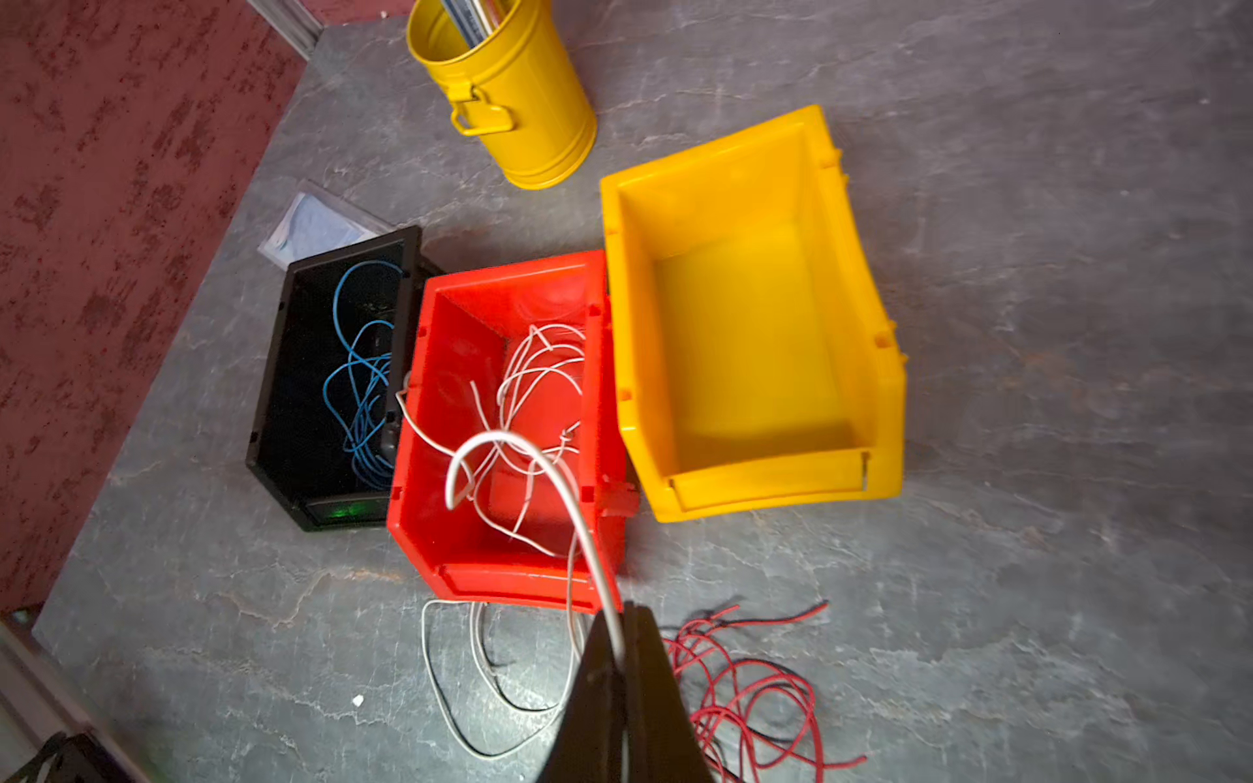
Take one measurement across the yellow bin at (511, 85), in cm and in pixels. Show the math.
Physical span ≈ 8.9 cm
Opposite edges: (452, 105), (569, 60)
Span in the image = √((569 - 452)² + (105 - 60)²) = 125 px
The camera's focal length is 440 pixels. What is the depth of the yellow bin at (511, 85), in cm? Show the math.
Distance = focal length · physical span / span in the image = 440 · 8.9 / 125 = 31.3 cm
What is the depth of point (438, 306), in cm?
27.2
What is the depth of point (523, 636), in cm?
27.7
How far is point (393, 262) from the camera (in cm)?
31.5
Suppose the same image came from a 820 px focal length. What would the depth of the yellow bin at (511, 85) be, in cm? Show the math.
Distance = focal length · physical span / span in the image = 820 · 8.9 / 125 = 58.4 cm
